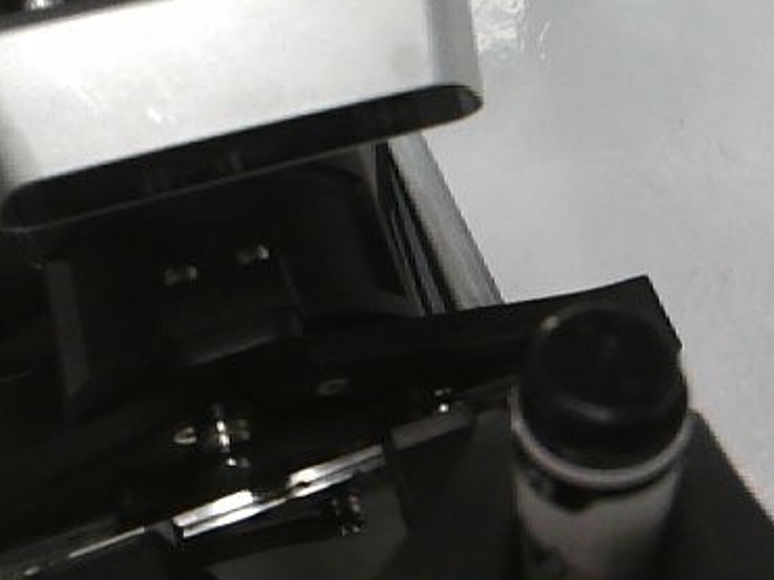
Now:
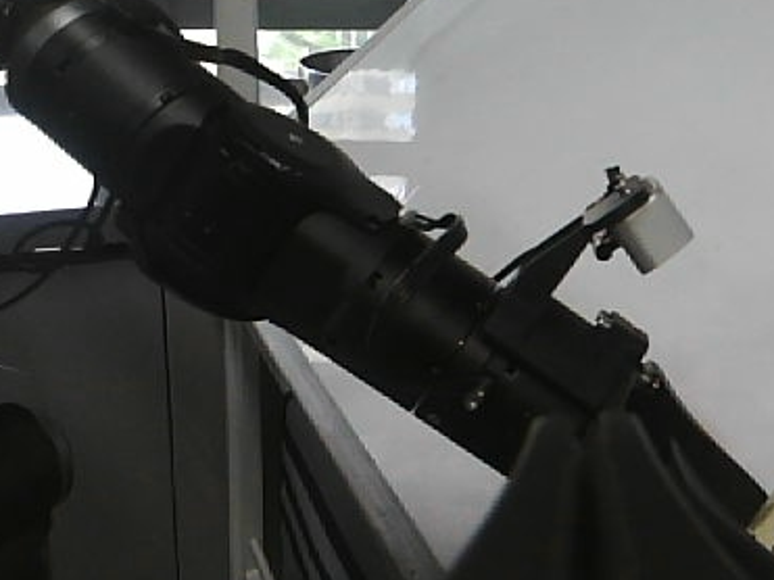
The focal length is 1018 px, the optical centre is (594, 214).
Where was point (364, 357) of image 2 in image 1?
moved
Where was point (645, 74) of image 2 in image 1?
out of view
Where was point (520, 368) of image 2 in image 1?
moved
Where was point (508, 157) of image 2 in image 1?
out of view
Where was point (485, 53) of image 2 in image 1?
out of view
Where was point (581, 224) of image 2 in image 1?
moved
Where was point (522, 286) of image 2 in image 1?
moved
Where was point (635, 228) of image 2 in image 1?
moved
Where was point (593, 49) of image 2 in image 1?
out of view
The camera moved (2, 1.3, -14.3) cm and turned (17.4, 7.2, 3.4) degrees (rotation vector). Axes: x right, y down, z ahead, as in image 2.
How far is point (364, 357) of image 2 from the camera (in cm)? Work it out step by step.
Match in image 1: it moved, so can't triangulate
Estimated depth: about 34.8 cm
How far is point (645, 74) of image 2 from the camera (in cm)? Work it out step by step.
Match in image 1: out of view, so can't triangulate
Estimated depth: about 66.3 cm
